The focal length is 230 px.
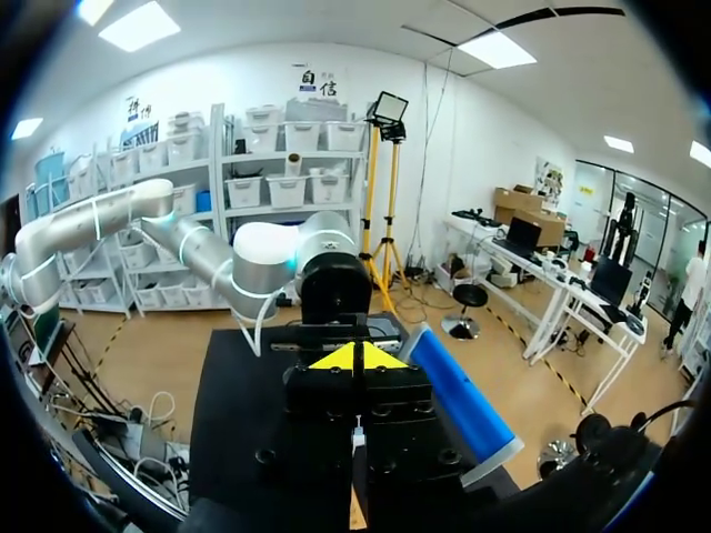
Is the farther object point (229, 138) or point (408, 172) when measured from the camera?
point (408, 172)

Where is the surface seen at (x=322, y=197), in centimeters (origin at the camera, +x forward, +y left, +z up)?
(175.2, 29.1, 48.8)

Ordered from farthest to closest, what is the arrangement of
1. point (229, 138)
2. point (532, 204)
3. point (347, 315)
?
point (532, 204)
point (229, 138)
point (347, 315)

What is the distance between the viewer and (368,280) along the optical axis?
0.705 feet

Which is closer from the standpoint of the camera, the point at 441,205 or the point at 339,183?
the point at 339,183

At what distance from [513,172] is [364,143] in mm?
2590

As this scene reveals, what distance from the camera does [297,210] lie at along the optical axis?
5.649 feet

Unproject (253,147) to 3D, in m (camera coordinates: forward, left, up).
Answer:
(1.512, 0.815, 0.866)

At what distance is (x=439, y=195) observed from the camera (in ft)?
8.65

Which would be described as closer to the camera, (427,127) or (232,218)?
(232,218)

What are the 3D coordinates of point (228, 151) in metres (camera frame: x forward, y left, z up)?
(1.667, 1.163, 0.957)

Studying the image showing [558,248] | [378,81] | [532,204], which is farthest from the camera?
[532,204]

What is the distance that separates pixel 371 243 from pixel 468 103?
7.191ft

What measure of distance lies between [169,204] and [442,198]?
2747 millimetres

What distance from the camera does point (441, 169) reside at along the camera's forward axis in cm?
250.1

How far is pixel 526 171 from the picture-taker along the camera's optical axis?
2.90 metres

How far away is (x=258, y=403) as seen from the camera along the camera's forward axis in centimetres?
48.1

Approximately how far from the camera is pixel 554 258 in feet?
4.54

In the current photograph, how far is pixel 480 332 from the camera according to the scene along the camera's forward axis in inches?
73.86

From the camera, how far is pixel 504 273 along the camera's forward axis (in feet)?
8.44

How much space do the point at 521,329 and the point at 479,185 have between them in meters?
1.90

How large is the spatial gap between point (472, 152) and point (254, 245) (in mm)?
3029

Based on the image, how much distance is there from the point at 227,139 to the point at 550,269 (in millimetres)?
2797
